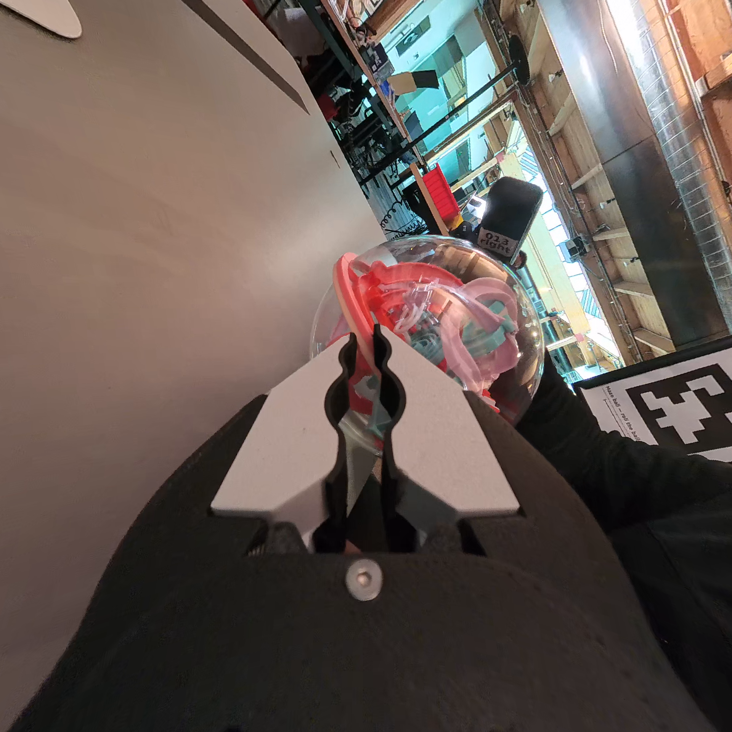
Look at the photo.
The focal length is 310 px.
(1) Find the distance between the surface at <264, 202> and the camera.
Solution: The surface at <264, 202> is at a depth of 0.339 m.
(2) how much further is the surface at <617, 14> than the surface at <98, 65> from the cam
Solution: The distance from the camera to the surface at <617, 14> minus the distance to the surface at <98, 65> comes out to 2.423 m.
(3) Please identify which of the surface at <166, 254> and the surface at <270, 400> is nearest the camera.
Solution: Of the surface at <270, 400> and the surface at <166, 254>, the one nearer the lens is the surface at <270, 400>.
